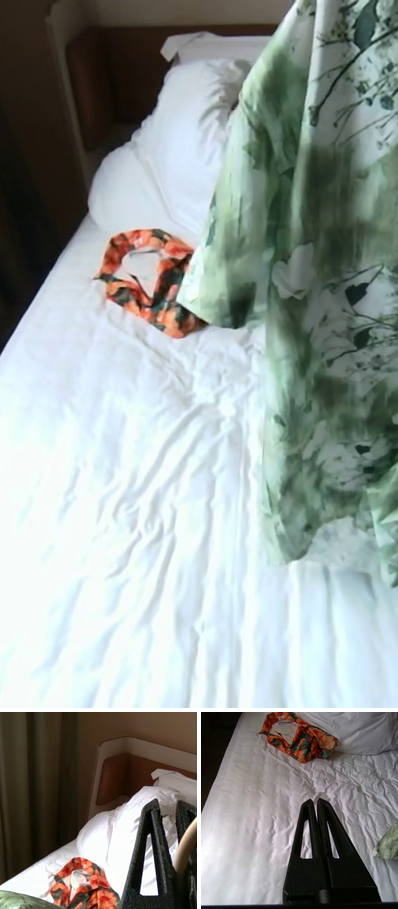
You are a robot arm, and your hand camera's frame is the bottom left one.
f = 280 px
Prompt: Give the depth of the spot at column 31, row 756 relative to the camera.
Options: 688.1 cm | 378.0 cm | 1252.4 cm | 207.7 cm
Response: 207.7 cm

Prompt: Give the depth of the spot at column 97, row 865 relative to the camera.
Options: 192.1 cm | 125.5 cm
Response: 125.5 cm

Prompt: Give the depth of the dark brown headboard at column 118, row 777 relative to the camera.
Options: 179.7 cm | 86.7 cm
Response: 179.7 cm

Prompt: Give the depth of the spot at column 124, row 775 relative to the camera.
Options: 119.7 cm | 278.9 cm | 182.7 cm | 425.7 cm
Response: 182.7 cm

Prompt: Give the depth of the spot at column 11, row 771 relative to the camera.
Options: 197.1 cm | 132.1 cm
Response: 197.1 cm

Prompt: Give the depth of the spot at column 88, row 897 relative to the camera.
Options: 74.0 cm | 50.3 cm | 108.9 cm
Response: 108.9 cm

